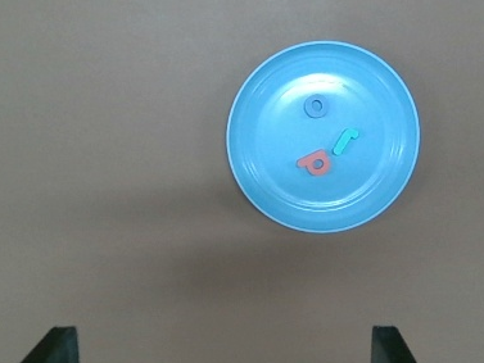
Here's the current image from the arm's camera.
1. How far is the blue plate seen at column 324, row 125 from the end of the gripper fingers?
38 cm
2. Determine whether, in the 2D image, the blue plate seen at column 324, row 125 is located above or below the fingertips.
above
